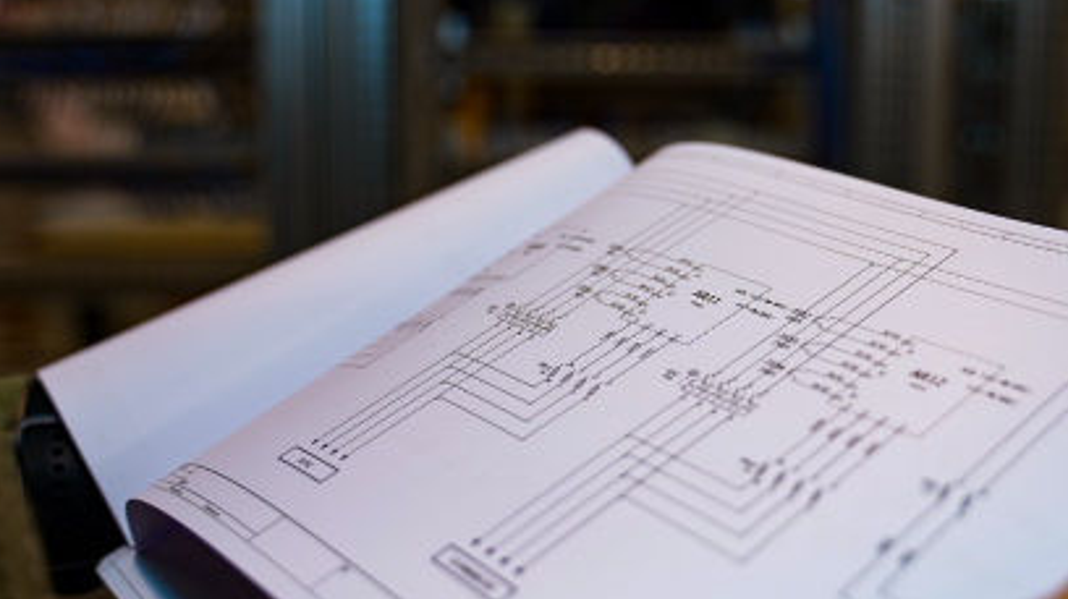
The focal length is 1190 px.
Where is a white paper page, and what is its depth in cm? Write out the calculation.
Pixel: (302, 315)
Endpoints: (77, 440), (616, 147)
Size in the image = sqrt((616 - 77)^2 + (440 - 147)^2) = 613 px
Real size: about 16.5 cm
Distance = focal length * real size / size in the image = 1190 * 16.5 / 613 = 32.0 cm
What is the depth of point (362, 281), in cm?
33.0
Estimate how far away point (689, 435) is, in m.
0.230
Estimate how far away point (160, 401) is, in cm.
29.9
